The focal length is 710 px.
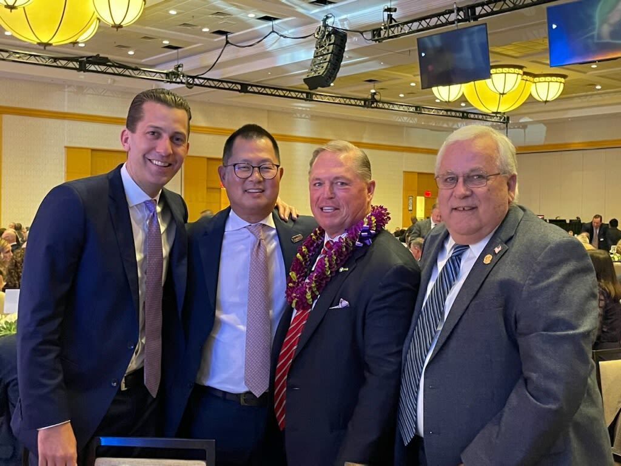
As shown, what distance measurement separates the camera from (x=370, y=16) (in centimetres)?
1077

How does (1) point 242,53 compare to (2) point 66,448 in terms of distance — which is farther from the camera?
(1) point 242,53

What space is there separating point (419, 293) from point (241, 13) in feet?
31.5

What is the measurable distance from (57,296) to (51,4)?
533 centimetres

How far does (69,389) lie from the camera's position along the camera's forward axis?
2328 mm

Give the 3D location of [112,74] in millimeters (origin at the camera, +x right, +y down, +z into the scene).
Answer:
(-3744, -2999, 13438)

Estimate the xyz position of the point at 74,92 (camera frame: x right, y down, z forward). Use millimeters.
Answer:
(-5219, -3110, 15742)

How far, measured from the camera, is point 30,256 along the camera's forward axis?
2.24 metres

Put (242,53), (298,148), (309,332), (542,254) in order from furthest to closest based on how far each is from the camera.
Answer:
(298,148), (242,53), (309,332), (542,254)

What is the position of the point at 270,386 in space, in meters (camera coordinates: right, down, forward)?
(-0.15, 0.57, 2.65)

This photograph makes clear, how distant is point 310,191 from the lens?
253cm

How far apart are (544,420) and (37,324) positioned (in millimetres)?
1508

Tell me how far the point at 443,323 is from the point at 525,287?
0.27m

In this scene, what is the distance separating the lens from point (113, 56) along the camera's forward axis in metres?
14.6

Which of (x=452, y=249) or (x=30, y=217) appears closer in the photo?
(x=452, y=249)

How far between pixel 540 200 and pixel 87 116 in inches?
537

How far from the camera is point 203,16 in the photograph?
11.3 meters

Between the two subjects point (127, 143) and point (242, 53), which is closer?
point (127, 143)

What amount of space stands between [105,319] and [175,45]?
1192 cm

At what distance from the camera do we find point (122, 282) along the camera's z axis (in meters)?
2.37

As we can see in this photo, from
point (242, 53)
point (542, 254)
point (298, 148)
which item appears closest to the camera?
point (542, 254)

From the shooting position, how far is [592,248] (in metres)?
5.90

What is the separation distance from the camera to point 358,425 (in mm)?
2242
